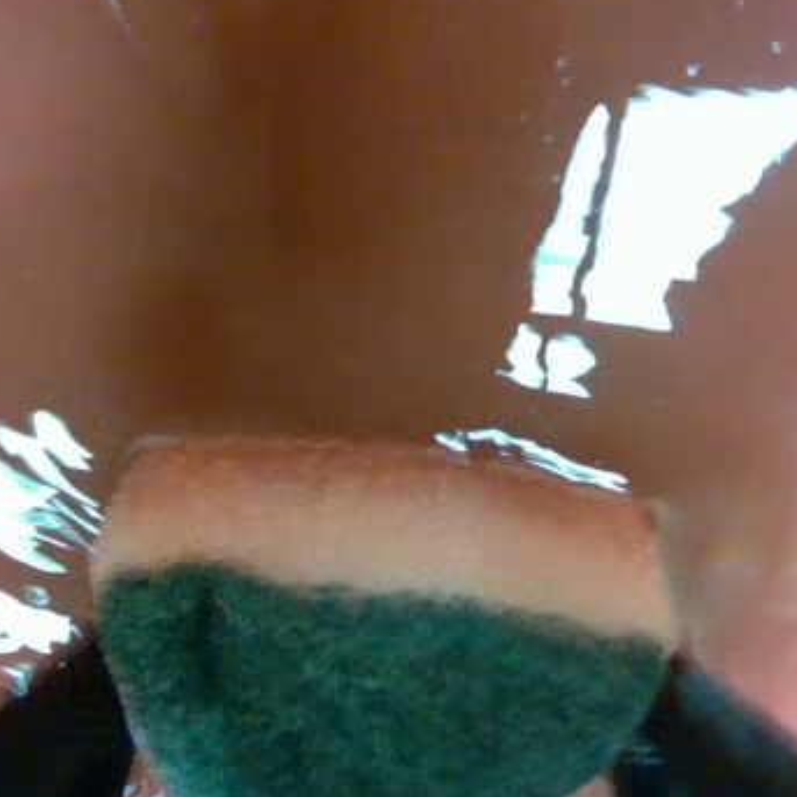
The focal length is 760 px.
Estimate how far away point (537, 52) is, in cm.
7.0
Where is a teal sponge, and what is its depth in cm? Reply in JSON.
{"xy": [317, 695], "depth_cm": 6.9}
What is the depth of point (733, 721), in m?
0.067
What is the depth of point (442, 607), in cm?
6.7
